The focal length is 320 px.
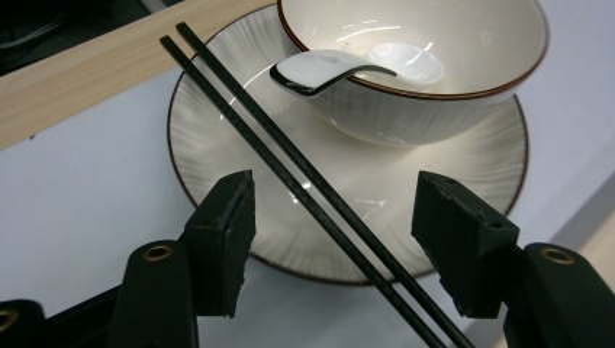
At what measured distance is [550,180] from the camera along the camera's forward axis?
7.10 inches

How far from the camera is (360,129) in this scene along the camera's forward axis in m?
0.135

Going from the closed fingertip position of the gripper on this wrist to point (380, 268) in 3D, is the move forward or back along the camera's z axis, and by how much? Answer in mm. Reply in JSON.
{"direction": "forward", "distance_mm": 22}

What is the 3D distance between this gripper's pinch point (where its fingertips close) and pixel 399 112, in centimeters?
3.9

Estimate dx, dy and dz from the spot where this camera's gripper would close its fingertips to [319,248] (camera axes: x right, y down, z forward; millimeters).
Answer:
(-4, 26, 29)

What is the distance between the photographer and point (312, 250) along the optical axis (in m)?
0.142

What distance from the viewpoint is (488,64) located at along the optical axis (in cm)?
15.2

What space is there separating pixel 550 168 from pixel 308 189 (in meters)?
0.144

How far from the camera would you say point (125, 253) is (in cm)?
15.8

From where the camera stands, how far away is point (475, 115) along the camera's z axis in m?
0.122

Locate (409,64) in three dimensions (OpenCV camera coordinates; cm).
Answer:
(5.6, -6.0, 17.2)

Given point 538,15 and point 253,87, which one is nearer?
point 538,15

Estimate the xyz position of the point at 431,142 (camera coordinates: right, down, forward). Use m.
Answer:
(0.056, -0.014, 0.142)

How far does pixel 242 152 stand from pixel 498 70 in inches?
5.27

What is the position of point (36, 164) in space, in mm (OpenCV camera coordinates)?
(-157, -6, 180)

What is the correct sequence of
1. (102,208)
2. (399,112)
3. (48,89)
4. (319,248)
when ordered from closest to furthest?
(399,112), (319,248), (102,208), (48,89)

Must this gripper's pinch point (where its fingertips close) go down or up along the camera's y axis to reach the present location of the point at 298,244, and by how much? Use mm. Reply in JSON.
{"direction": "down", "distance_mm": 25}

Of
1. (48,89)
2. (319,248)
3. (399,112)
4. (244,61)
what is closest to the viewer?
(399,112)

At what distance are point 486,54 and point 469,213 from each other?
11.7 centimetres

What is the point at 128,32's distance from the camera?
0.266 meters

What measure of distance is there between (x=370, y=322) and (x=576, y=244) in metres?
0.115

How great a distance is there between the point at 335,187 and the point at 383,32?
0.093 meters

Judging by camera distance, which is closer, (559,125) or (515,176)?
(515,176)

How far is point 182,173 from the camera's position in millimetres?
143

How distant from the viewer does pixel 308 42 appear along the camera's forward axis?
16.9 cm

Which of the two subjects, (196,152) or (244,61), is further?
(244,61)

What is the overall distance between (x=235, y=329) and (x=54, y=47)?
4.695 ft
